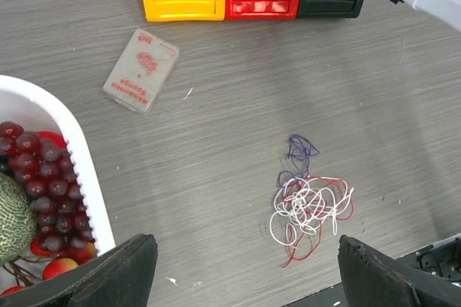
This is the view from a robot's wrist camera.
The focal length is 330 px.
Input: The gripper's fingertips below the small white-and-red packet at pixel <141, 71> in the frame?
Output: Yes.
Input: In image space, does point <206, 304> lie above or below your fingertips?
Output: In the photo, point <206, 304> is below the fingertips.
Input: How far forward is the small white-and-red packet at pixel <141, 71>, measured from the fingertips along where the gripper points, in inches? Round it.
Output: It's 15 inches.
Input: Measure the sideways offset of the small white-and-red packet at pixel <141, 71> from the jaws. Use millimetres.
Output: 159 millimetres to the left.
